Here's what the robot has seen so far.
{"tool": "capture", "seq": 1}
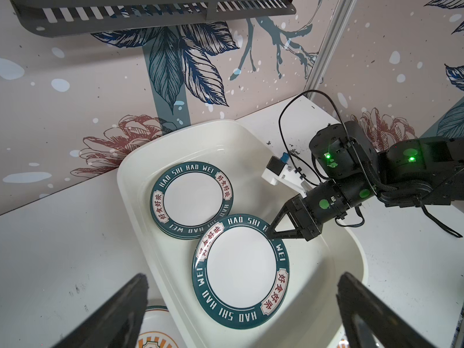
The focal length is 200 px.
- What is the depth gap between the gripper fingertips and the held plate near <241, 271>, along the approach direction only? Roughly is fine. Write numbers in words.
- twenty centimetres
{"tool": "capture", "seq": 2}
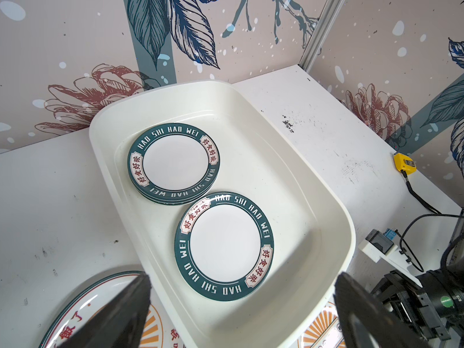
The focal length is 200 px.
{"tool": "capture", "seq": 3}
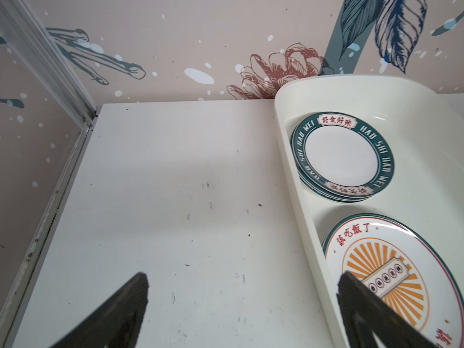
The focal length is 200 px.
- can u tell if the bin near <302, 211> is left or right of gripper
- right
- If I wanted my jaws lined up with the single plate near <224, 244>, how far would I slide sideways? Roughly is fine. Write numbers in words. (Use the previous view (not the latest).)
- three centimetres left
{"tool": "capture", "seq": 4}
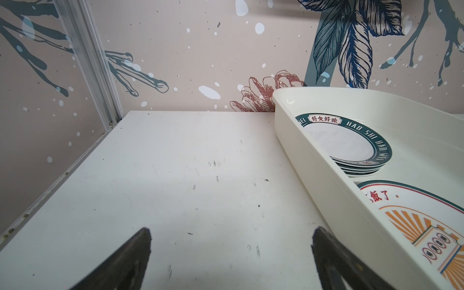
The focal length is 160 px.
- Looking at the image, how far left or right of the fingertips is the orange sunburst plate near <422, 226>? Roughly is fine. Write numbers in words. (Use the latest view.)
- twenty-four centimetres right
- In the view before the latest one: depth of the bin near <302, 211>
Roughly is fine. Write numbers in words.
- twenty-four centimetres
